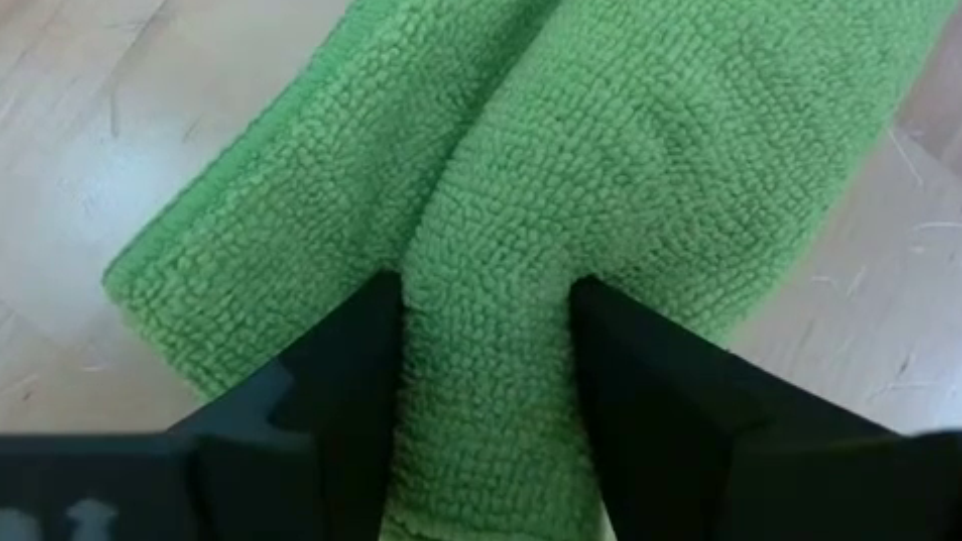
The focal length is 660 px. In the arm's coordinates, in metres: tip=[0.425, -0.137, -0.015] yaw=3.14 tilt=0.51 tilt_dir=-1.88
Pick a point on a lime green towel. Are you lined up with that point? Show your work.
Lime green towel: at (591, 101)
Going straight down, the gripper lands at: (475, 304)
Gap right in the image ≈ 0.012 m
Gap up in the image ≈ 0.030 m
Image right, in the arm's axes = (cos(yaw), sin(yaw)) = (cos(3.14), sin(3.14)) = (-1.000, 0.002)
Image up, in the arm's axes = (-sin(yaw), cos(yaw)) = (-0.002, -1.000)
Move = gap right × image right + gap up × image up = 0.012 × (-1.000, 0.002) + 0.030 × (-0.002, -1.000) = (-0.012, -0.030) m
Goal = tip + move = (0.425, -0.137) + (-0.012, -0.030) = (0.413, -0.167) m
Length of the move = √((-0.012)² + (-0.030)²) = 0.032 m
Lined up (within 0.02 m)? 0.032 ≥ 0.02, so no
